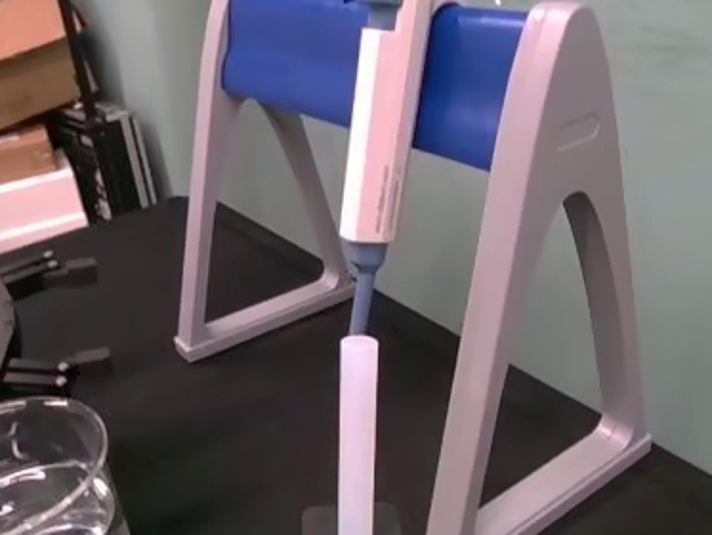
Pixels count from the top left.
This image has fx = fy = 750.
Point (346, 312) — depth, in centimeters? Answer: 62.6 cm.
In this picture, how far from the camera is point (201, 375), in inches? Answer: 22.0 in.
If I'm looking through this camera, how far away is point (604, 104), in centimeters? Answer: 32.5 cm.
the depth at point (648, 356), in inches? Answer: 31.1 in.
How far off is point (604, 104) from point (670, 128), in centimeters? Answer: 39.8 cm.
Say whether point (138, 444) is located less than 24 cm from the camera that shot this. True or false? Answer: False.
